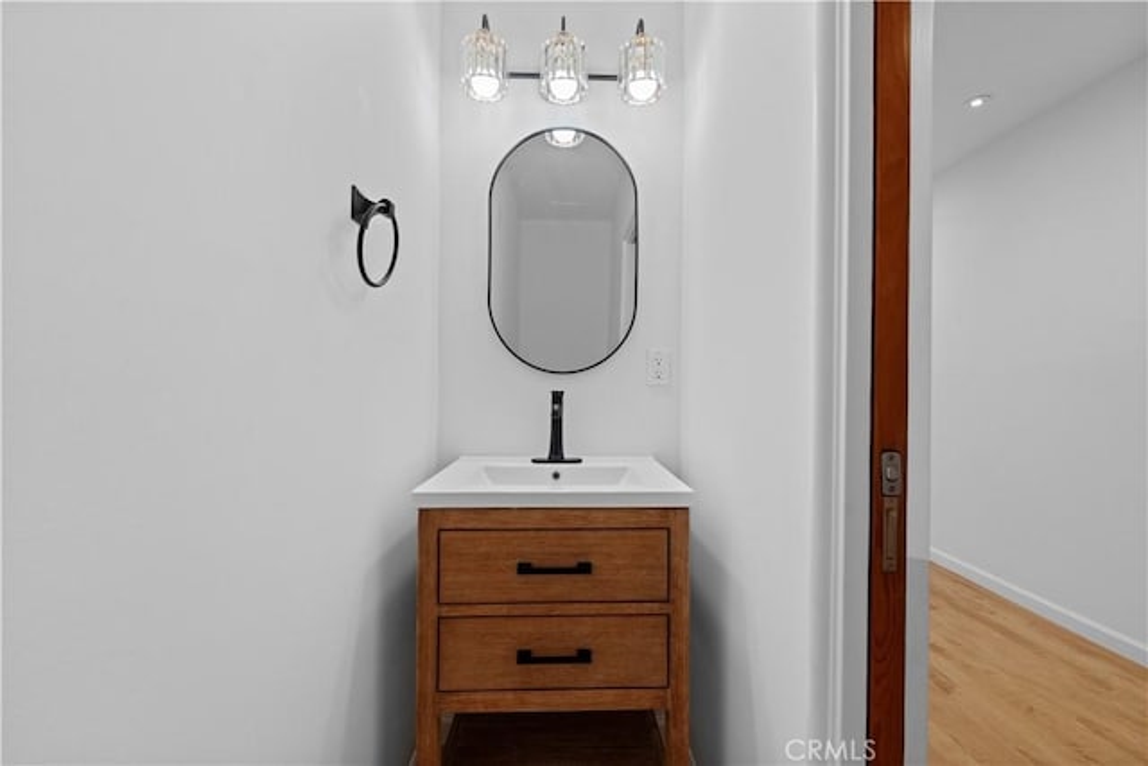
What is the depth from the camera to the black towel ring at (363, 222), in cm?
109.0
